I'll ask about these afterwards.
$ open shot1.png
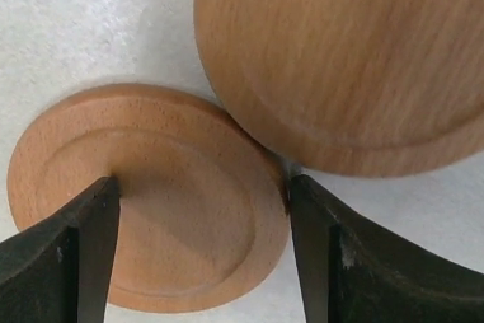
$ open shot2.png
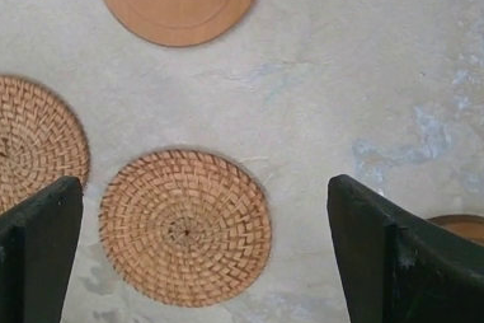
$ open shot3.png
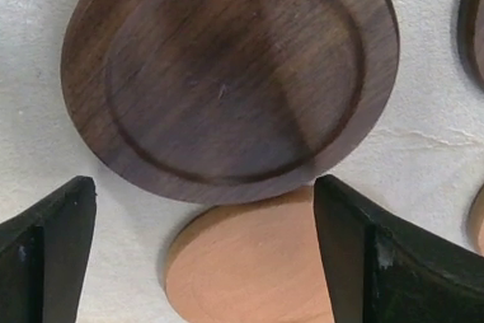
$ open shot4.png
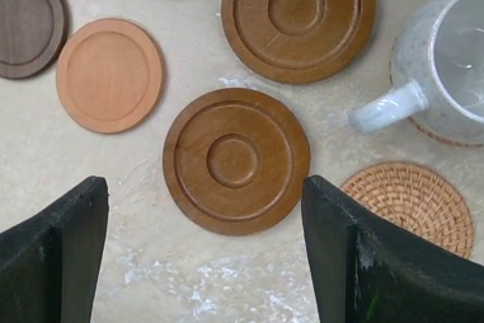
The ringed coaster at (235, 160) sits 37 cm from the camera.
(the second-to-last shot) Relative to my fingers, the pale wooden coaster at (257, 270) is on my right.
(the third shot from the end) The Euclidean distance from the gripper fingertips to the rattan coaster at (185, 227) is 16 cm.
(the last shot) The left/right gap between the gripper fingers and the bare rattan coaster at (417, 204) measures 15 cm to the right.
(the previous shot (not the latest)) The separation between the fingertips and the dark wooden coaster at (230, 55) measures 4 cm.
